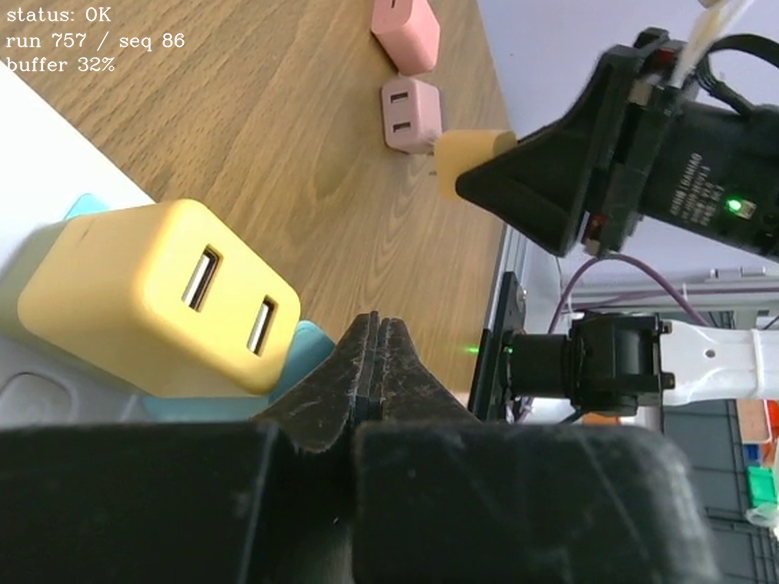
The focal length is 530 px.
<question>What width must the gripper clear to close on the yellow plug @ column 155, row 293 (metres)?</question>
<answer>0.058 m</answer>
